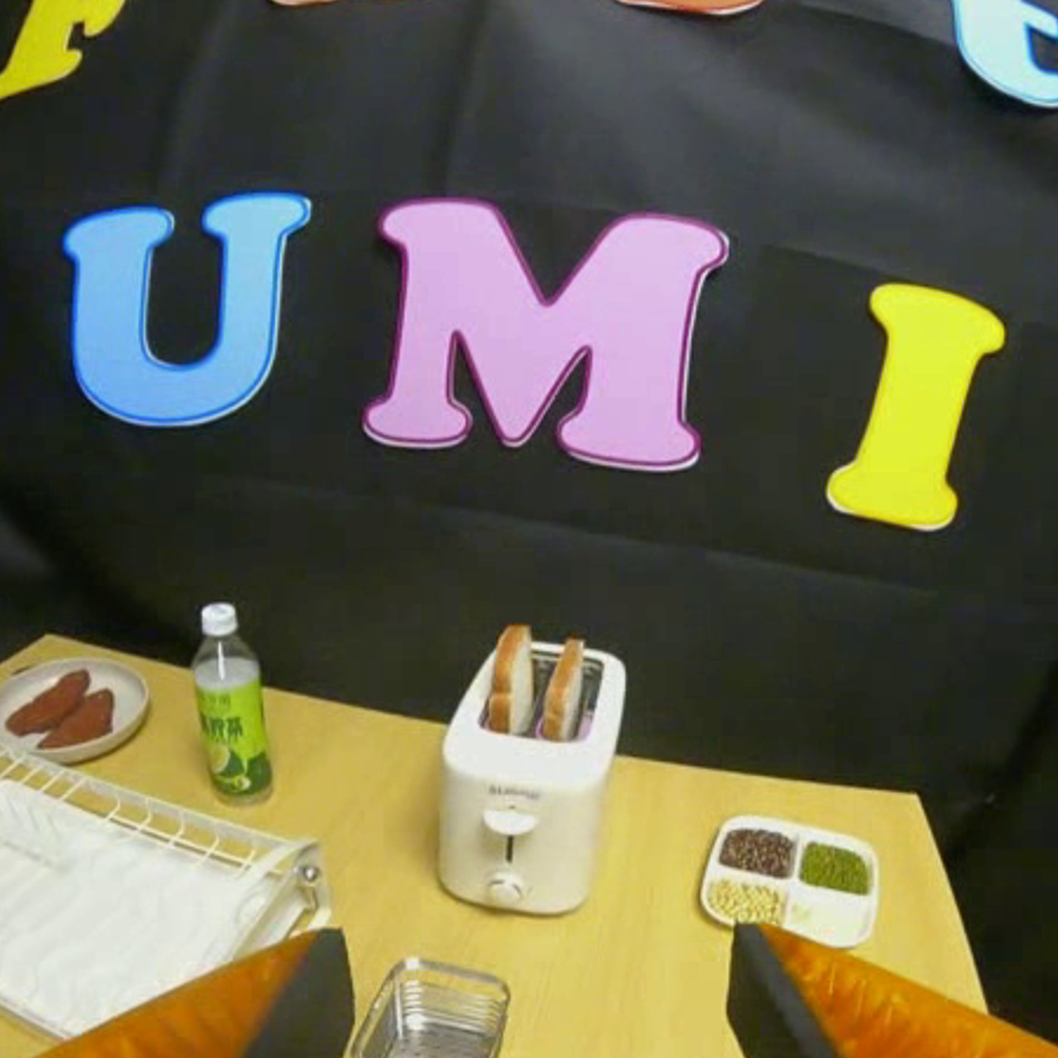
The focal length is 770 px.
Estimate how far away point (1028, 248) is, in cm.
59.5
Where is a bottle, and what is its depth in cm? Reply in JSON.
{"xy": [224, 671], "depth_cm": 59.9}
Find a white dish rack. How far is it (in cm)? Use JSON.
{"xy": [69, 889], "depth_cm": 49.5}
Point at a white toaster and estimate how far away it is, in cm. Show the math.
Location: (518, 784)
Endpoints: (443, 759), (605, 789)
Apparent size = √((605 - 443)² + (789 - 759)²) = 165 px
Actual size ≈ 11.3 cm
Depth = focal length · actual size / apparent size = 770 · 11.3 / 165 = 52.7 cm
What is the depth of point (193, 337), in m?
0.72
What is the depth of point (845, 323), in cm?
66.2
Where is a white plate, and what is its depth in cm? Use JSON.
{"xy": [36, 678], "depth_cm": 76.1}
